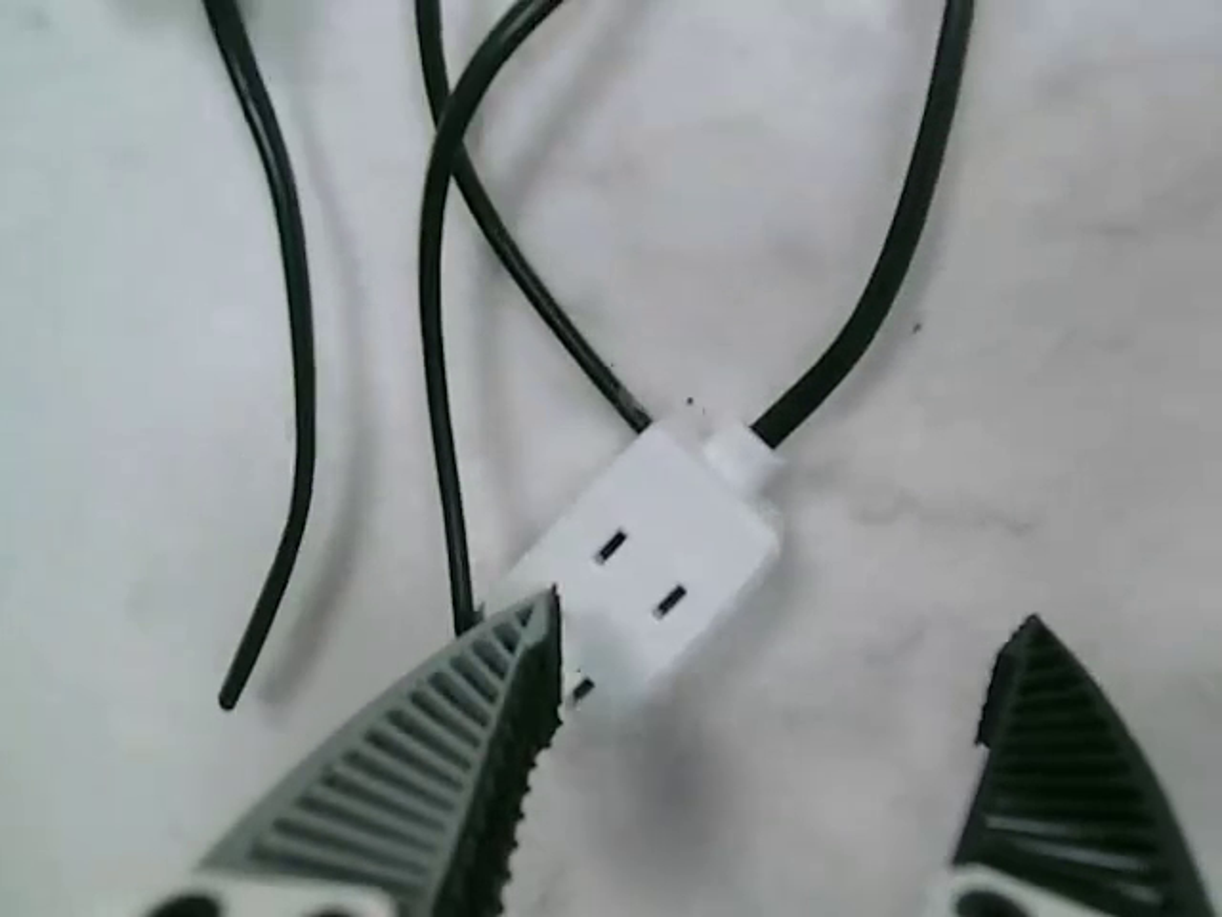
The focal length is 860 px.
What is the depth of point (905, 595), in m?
0.14
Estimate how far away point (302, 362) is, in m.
0.15
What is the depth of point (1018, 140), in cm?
12.2
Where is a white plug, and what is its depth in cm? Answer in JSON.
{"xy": [663, 549], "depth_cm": 13.1}
